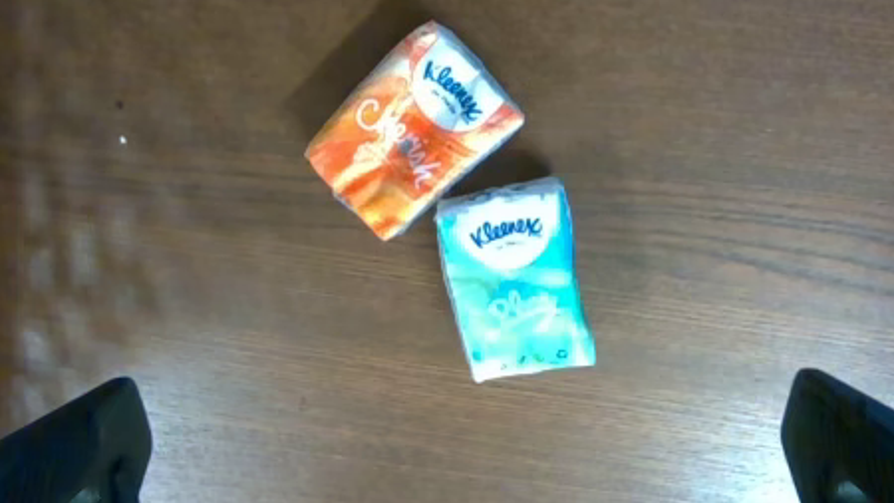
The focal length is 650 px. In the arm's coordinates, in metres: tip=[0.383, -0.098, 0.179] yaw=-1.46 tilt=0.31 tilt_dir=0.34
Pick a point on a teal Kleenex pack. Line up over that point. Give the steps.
Teal Kleenex pack: at (505, 231)
Going straight down, the gripper lands at: (499, 206)
Offset right in the picture ≈ 0.002 m
Offset up in the picture ≈ -0.009 m
Picture right, in the arm's axes = (cos(yaw), sin(yaw)) = (cos(-1.46), sin(-1.46)) = (0.111, -0.994)
Picture up, in the arm's axes = (-sin(yaw), cos(yaw)) = (0.994, 0.111)
Move = offset right × picture right + offset up × picture up = 0.002 × (0.111, -0.994) + (-0.009) × (0.994, 0.111) = (-0.009, -0.003) m
New position = tip + move = (0.383, -0.098) + (-0.009, -0.003) = (0.374, -0.101) m
Length of the move = √((-0.009)² + (-0.003)²) = 0.009 m
Already lined up (within 0.02 m)? 0.009 < 0.02, so yes
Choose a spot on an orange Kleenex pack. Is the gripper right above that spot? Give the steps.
Orange Kleenex pack: at (426, 118)
Going straight down, the gripper lands at: (499, 206)
Offset right in the picture ≈ -0.029 m
Offset up in the picture ≈ 0.033 m
Picture right, in the arm's axes = (cos(yaw), sin(yaw)) = (cos(-1.46), sin(-1.46)) = (0.111, -0.994)
Picture up, in the arm's axes = (-sin(yaw), cos(yaw)) = (0.994, 0.111)
Move = offset right × picture right + offset up × picture up = -0.029 × (0.111, -0.994) + 0.033 × (0.994, 0.111) = (0.030, 0.032) m
New position = tip + move = (0.383, -0.098) + (0.030, 0.032) = (0.413, -0.066) m
Length of the move = √(0.030² + 0.032²) = 0.044 m
Lined up (within 0.02 m)? 0.044 ≥ 0.02, so no
